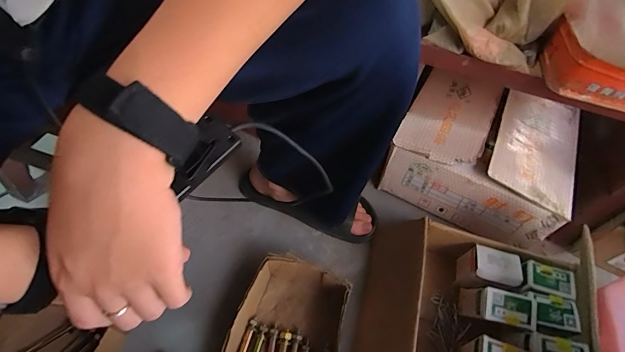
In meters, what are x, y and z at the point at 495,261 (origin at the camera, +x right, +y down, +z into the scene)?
(0.291, 0.136, 0.556)

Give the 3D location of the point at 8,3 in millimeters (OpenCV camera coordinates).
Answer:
(-247, -140, 284)

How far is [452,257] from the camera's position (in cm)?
62.6

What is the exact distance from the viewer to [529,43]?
0.50 m

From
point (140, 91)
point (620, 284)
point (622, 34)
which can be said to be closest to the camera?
point (140, 91)

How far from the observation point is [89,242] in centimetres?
19.3

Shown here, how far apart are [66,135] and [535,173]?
2.238 feet

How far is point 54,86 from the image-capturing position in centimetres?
37.3

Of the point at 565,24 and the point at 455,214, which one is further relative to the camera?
the point at 455,214

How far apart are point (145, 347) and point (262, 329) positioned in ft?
0.59

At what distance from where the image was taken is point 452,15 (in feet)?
1.47

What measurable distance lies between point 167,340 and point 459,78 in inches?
28.83

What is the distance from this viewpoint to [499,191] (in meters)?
0.60

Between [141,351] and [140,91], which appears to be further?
[141,351]

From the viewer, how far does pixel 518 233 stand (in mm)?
640

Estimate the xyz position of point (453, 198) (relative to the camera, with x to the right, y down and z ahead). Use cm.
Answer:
(26.8, 4.3, 66.5)

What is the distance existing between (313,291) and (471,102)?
0.48 metres

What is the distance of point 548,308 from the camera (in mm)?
528

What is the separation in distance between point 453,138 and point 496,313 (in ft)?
0.97

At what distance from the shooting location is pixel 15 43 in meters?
0.30

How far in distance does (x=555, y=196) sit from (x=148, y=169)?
651 millimetres

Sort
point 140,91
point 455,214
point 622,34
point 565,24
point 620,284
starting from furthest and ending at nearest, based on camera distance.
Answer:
point 455,214 → point 620,284 → point 565,24 → point 622,34 → point 140,91

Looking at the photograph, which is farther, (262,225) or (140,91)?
(262,225)
